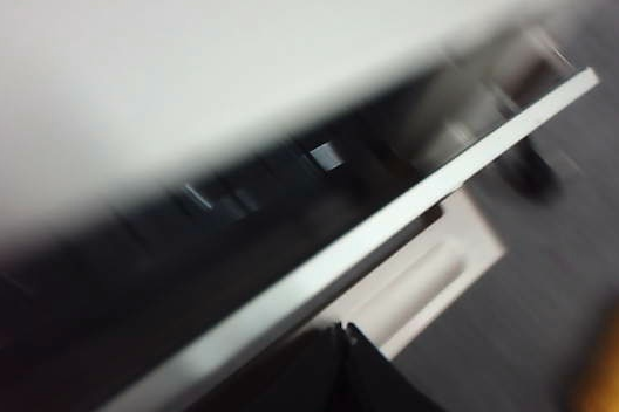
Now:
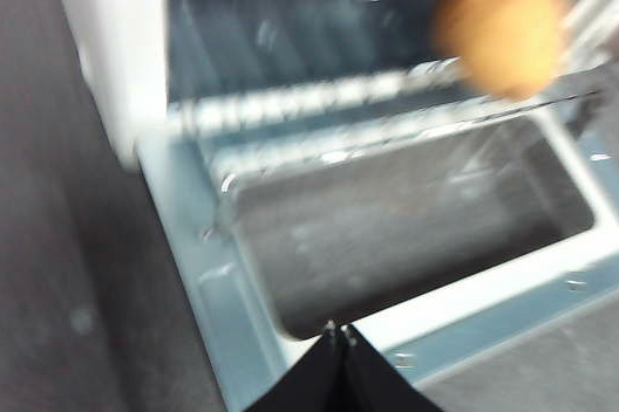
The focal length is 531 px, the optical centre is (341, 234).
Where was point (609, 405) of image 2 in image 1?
out of view
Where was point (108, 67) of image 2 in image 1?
out of view
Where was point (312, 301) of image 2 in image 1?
out of view
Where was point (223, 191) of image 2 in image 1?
out of view
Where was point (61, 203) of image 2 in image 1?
out of view
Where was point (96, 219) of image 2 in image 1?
out of view
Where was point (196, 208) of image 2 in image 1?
out of view
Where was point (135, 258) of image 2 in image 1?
out of view
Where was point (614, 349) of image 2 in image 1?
out of view
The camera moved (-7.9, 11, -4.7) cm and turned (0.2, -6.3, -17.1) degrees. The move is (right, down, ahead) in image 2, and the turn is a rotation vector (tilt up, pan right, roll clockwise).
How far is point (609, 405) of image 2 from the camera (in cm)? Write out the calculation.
Match in image 1: out of view, so can't triangulate
Estimated depth ≈ 33.6 cm
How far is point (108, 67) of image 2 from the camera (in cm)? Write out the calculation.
Match in image 1: out of view, so can't triangulate
Estimated depth ≈ 22.7 cm
